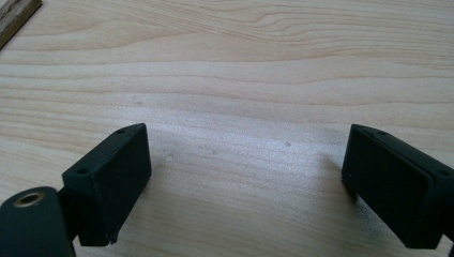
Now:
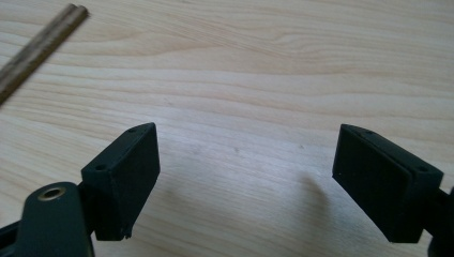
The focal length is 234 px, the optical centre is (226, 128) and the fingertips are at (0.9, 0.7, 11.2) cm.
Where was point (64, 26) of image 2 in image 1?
[12, 17]
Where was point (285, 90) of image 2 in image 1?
[268, 79]
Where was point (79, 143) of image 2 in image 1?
[34, 156]
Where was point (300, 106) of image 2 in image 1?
[285, 97]
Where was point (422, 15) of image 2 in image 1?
out of view
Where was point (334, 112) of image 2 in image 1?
[324, 102]
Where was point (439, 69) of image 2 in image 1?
[439, 45]
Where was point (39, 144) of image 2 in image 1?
out of view
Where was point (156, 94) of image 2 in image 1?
[122, 93]
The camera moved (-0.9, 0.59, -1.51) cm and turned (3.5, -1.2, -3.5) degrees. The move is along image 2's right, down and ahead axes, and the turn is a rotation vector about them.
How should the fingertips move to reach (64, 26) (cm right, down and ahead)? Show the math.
Match in image 1: (12, 17)
Lens distortion: small
Corrected for the turn = (12, 17) rotated by (-3.5, 1.2, 3.5) degrees = (33, 24)
Shift in x = 33 - 64 = -31 px
Pixels from centre = 33 - 226 = -193 px
Depth = (focal length * move right - pixels from centre * move ahead) / shift = (234 * (-0.9) - (-193) * (-1.51)) / (-31) = (-210.6 - 291.43) / (-31) = -502.03 / (-31) = 16.2 cm
Right of the camera ~ -11.4 cm
Down from the camera ~ -7.2 cm
Offset = (right, down, depth) - fingertips = (-11.4, -7.2, 16.2) - (0.9, 0.7, 11.2) = (-12.3, -7.9, 5.0) cm
Between the fingers? no
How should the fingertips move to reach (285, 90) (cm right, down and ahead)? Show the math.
Match in image 1: (268, 79)
Lens distortion: small
Corrected for the turn = (268, 79) rotated by (-3.5, 1.2, 3.5) degrees = (275, 96)
Shift in x = 275 - 285 = -10 px
Pixels from centre = 275 - 226 = 49 px
Depth = (focal length * move right - pixels from centre * move ahead) / shift = (234 * (-0.9) - 49 * (-1.51)) / (-10) = (-210.6 - (-73.99)) / (-10) = -136.61 / (-10) = 13.7 cm
Right of the camera = (x - centre x) * depth / focal length = (285 - 226) * 13.7 / 234 = 3.5 cm
Down from the camera = (y - centre y) * depth / focal length = (90 - 128) * 13.7 / 234 = -2.2 cm
Offset = (right, down, depth) - fingertips = (3.5, -2.2, 13.7) - (0.9, 0.7, 11.2) = (2.6, -2.9, 2.5) cm
Between the fingers? no
